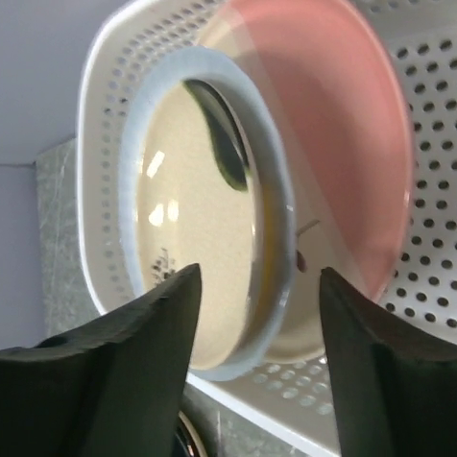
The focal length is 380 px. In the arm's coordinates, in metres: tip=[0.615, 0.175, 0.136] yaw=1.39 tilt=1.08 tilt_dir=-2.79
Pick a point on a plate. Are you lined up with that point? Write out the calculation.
Plate: at (207, 197)
Going straight down, the gripper lands at: (278, 272)
Offset right in the image ≈ -0.060 m
Offset up in the image ≈ 0.035 m
Image right, in the arm's axes = (cos(yaw), sin(yaw)) = (cos(1.39), sin(1.39)) = (0.180, 0.984)
Image up, in the arm's axes = (-sin(yaw), cos(yaw)) = (-0.984, 0.180)
Move = offset right * image right + offset up * image up = -0.060 * (0.180, 0.984) + 0.035 * (-0.984, 0.180) = (-0.045, -0.053) m
New position = tip + move = (0.615, 0.175) + (-0.045, -0.053) = (0.570, 0.122) m
Distance to move = sqrt((-0.045)^2 + (-0.053)^2) = 0.070 m
Lined up (within 0.02 m)? 0.070 >= 0.02, so no
